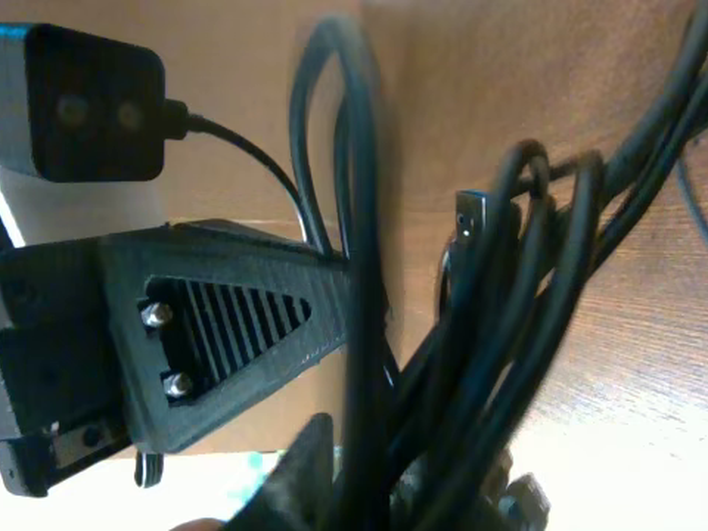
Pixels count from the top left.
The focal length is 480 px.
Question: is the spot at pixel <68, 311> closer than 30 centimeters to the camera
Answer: Yes.

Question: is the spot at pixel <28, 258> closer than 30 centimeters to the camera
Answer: Yes.

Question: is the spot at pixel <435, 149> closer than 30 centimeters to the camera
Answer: No.

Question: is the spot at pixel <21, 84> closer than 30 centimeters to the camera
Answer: Yes.

